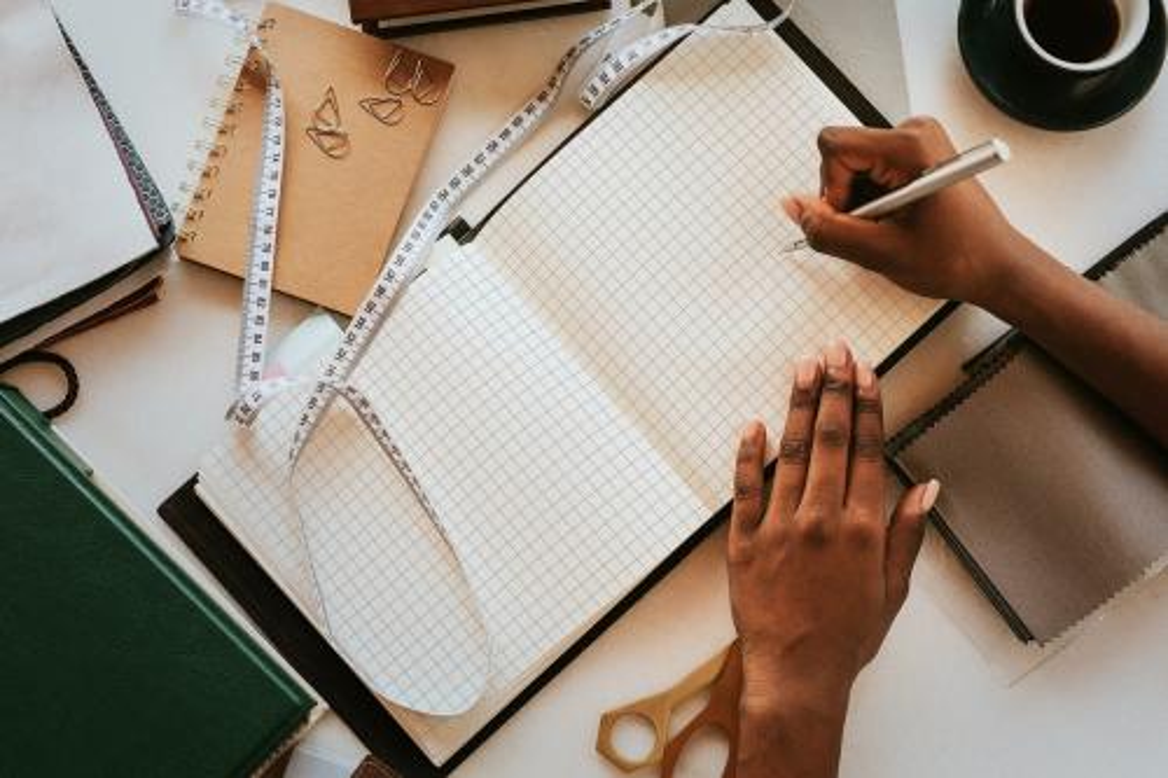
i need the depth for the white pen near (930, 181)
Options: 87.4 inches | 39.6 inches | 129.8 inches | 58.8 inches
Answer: 39.6 inches
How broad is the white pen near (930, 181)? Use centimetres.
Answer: 1.2 centimetres
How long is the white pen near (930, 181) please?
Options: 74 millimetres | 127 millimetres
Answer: 127 millimetres
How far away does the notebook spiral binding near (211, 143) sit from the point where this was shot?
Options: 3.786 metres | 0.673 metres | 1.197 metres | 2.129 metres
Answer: 1.197 metres
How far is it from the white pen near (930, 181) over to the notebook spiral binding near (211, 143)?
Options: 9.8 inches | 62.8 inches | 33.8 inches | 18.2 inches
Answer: 18.2 inches
